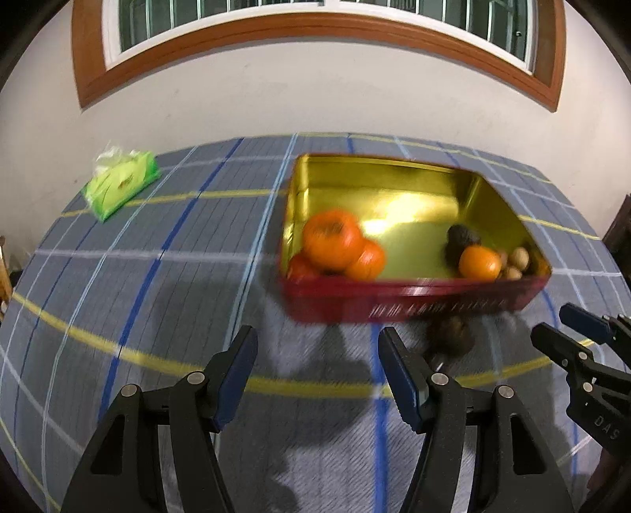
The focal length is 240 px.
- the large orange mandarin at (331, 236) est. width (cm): 3.8
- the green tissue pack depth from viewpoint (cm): 26.7
